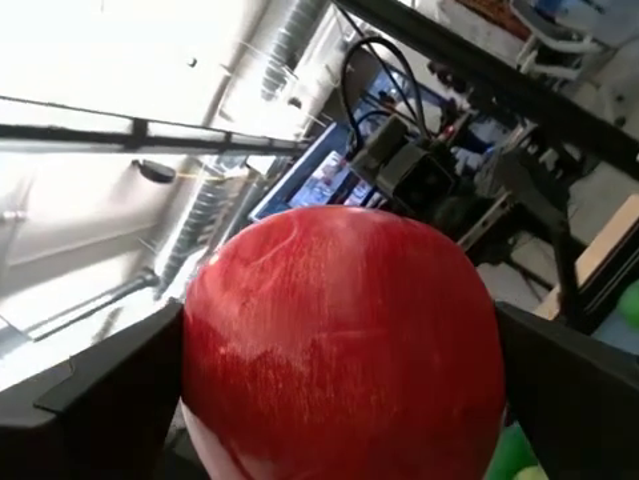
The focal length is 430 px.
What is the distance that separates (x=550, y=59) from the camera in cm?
322.6

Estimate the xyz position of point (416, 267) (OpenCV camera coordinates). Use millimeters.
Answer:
(19, 6, 87)

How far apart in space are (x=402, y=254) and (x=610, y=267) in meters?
0.691

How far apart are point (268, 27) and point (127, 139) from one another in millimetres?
2815

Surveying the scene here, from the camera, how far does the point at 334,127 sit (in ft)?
6.001

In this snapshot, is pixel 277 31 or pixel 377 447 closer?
pixel 377 447

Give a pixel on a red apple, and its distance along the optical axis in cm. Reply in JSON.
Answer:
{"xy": [342, 348], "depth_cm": 7.9}

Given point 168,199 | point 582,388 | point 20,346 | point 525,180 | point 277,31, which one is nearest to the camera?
point 582,388

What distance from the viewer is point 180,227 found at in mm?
4834

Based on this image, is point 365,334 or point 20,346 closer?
point 365,334

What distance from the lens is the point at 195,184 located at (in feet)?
15.633

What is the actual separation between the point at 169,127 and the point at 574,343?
2.348m

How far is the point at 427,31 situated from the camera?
58.3 centimetres

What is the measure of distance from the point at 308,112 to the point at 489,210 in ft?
16.373

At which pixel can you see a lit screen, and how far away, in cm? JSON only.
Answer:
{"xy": [324, 168], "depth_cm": 169.0}

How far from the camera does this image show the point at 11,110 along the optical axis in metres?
1.341

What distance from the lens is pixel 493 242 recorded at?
35.3 centimetres

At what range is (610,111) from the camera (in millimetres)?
3454

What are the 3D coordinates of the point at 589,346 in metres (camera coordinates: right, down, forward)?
(0.048, 0.019, 0.077)
